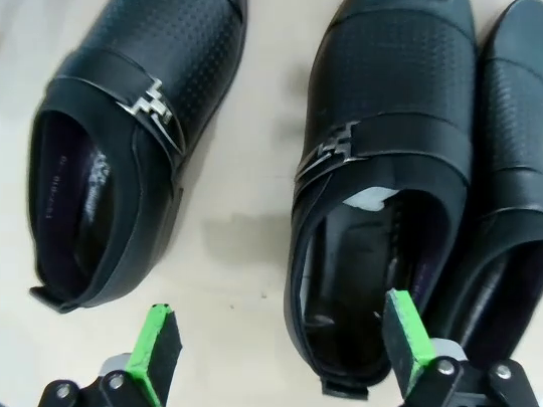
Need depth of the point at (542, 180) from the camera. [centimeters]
14.2 cm
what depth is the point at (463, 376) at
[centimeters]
8.3 cm
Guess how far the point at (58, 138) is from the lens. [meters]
0.170 m
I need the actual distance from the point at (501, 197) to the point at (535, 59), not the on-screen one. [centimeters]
10.7 cm
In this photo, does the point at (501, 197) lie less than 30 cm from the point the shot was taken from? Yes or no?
Yes
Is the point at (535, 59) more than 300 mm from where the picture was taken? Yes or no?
No
